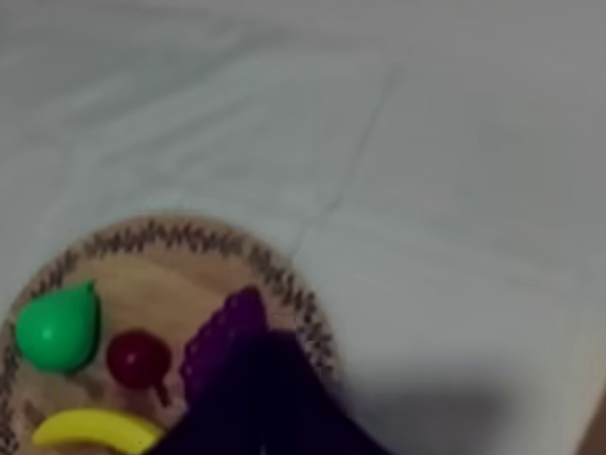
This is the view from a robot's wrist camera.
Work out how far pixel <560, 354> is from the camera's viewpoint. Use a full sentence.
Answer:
From the viewpoint of this photo, pixel <560, 354> is 45.4 cm away.
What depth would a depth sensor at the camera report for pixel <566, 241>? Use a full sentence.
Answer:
Seen from the camera, pixel <566, 241> lies at a depth of 49.4 cm.
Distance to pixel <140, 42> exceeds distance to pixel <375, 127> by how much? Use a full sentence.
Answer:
The difference in camera distance, pixel <140, 42> minus pixel <375, 127>, is 9.1 cm.
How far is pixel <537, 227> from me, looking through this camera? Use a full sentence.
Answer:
Seen from the camera, pixel <537, 227> lies at a depth of 50.4 cm.
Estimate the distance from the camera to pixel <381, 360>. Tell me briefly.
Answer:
Pixel <381, 360> appears at a camera distance of 47.3 cm.
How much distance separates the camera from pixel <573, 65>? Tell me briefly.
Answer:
The depth at pixel <573, 65> is 53.5 cm.
